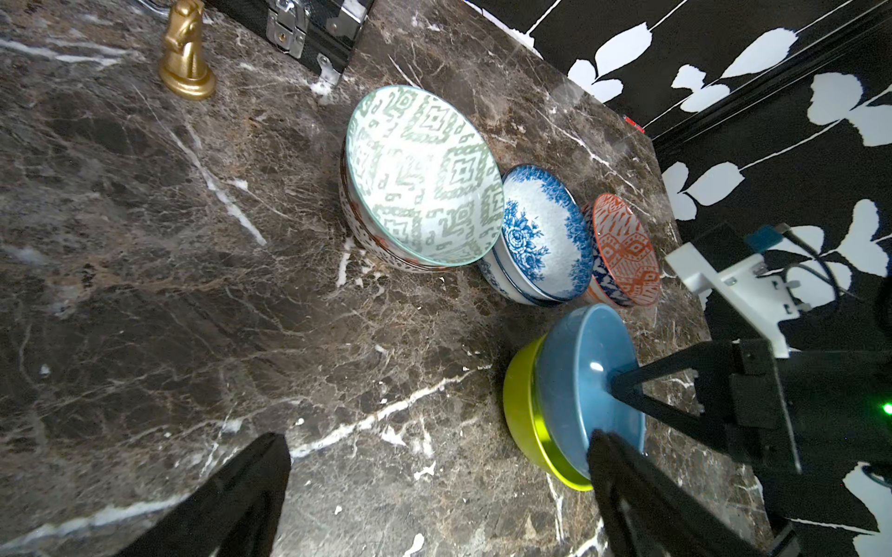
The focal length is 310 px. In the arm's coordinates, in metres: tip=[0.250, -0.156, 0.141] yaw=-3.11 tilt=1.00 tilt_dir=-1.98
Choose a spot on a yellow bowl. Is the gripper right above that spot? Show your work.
Yellow bowl: pixel (525, 420)
Spot straight below the gripper: (324, 428)
Offset right in the image ~ 0.131 m
Offset up in the image ~ 0.003 m
Image right, in the arm's axes = (cos(yaw), sin(yaw)) = (cos(-3.11), sin(-3.11)) = (-1.000, -0.032)
Image up, in the arm's axes = (-sin(yaw), cos(yaw)) = (0.032, -1.000)
Move = offset right * image right + offset up * image up = 0.131 * (-1.000, -0.032) + 0.003 * (0.032, -1.000) = (-0.131, -0.007) m
Target = tip + move = (0.250, -0.156) + (-0.131, -0.007) = (0.119, -0.163) m
Length of the move = sqrt((-0.131)**2 + (-0.007)**2) = 0.131 m
Lined up (within 0.02 m)? 0.131 >= 0.02, so no
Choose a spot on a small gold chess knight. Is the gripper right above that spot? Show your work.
Small gold chess knight: pixel (187, 76)
Spot straight below the gripper: (324, 428)
Offset right in the image ~ -0.113 m
Offset up in the image ~ 0.187 m
Image right, in the arm's axes = (cos(yaw), sin(yaw)) = (cos(-3.11), sin(-3.11)) = (-1.000, -0.032)
Image up, in the arm's axes = (-sin(yaw), cos(yaw)) = (0.032, -1.000)
Move = offset right * image right + offset up * image up = -0.113 * (-1.000, -0.032) + 0.187 * (0.032, -1.000) = (0.119, -0.183) m
Target = tip + move = (0.250, -0.156) + (0.119, -0.183) = (0.369, -0.339) m
Length of the move = sqrt(0.119**2 + (-0.183)**2) = 0.218 m
Lined up (within 0.02 m)? 0.218 >= 0.02, so no
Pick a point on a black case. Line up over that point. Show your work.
Black case: pixel (314, 29)
Spot straight below the gripper: (324, 428)
Offset right in the image ~ -0.053 m
Offset up in the image ~ 0.252 m
Image right, in the arm's axes = (cos(yaw), sin(yaw)) = (cos(-3.11), sin(-3.11)) = (-1.000, -0.032)
Image up, in the arm's axes = (-sin(yaw), cos(yaw)) = (0.032, -1.000)
Move = offset right * image right + offset up * image up = -0.053 * (-1.000, -0.032) + 0.252 * (0.032, -1.000) = (0.061, -0.250) m
Target = tip + move = (0.250, -0.156) + (0.061, -0.250) = (0.311, -0.406) m
Length of the move = sqrt(0.061**2 + (-0.250)**2) = 0.257 m
Lined up before moving (within 0.02 m)? 0.257 >= 0.02, so no
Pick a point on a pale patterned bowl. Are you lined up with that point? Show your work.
Pale patterned bowl: pixel (423, 169)
Spot straight below the gripper: (324, 428)
Offset right in the image ~ 0.042 m
Offset up in the image ~ 0.175 m
Image right, in the arm's axes = (cos(yaw), sin(yaw)) = (cos(-3.11), sin(-3.11)) = (-1.000, -0.032)
Image up, in the arm's axes = (-sin(yaw), cos(yaw)) = (0.032, -1.000)
Move = offset right * image right + offset up * image up = 0.042 * (-1.000, -0.032) + 0.175 * (0.032, -1.000) = (-0.036, -0.176) m
Target = tip + move = (0.250, -0.156) + (-0.036, -0.176) = (0.214, -0.332) m
Length of the move = sqrt((-0.036)**2 + (-0.176)**2) = 0.180 m
Lined up (within 0.02 m)? 0.180 >= 0.02, so no
